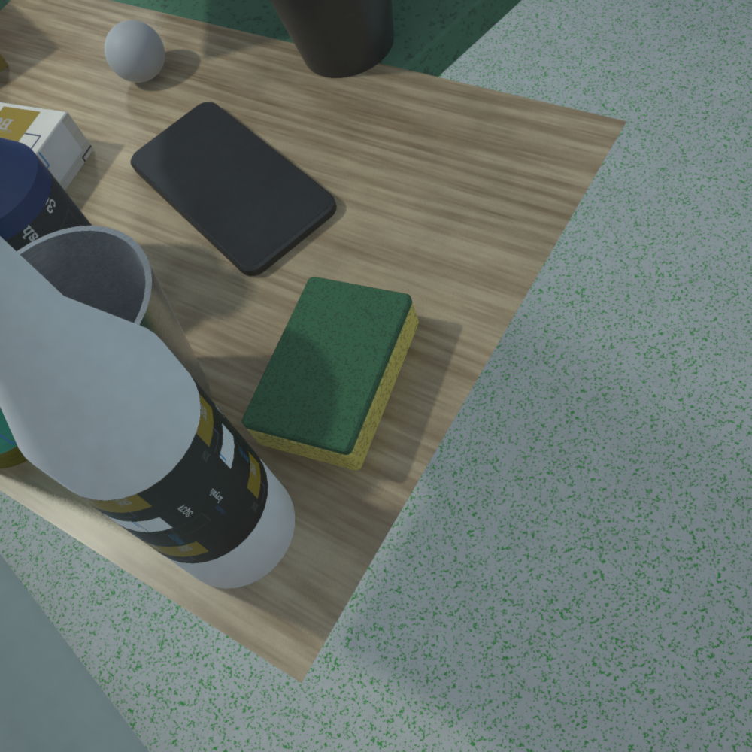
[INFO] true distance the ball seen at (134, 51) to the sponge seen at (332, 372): 11.9 inches.
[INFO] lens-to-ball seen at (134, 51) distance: 21.9 inches.
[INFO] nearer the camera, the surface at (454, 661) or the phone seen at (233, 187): The phone seen at (233, 187).
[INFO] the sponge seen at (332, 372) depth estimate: 15.8 inches.
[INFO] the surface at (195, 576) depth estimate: 14.9 inches.
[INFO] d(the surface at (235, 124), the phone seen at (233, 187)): 2.2 inches.
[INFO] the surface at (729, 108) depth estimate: 58.5 inches.
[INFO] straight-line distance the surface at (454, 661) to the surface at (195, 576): 32.3 inches.
